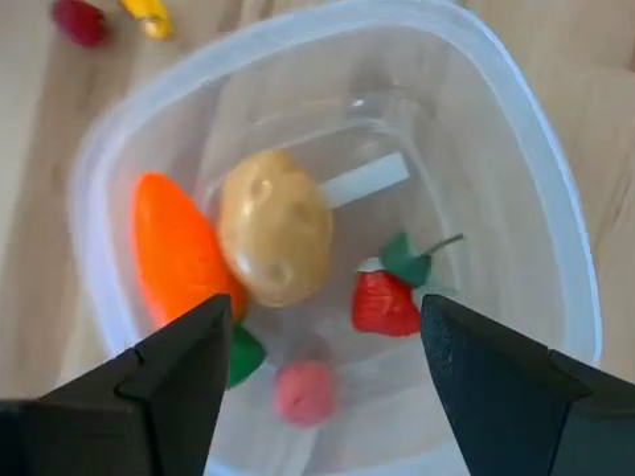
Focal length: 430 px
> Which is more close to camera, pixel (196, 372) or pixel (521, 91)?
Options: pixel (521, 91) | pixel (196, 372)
pixel (196, 372)
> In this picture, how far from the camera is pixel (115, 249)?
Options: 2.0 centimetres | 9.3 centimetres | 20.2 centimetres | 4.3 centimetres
20.2 centimetres
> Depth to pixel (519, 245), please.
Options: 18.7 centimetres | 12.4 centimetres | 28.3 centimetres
18.7 centimetres
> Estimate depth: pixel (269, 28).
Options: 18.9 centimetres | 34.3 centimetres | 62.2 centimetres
18.9 centimetres
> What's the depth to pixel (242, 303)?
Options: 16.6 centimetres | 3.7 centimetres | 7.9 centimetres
16.6 centimetres
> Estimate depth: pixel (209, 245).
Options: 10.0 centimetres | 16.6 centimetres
16.6 centimetres
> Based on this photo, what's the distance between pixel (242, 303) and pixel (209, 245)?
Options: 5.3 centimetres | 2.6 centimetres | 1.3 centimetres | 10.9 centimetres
2.6 centimetres
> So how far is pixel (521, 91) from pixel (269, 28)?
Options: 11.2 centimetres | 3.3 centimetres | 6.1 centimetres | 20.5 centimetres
11.2 centimetres
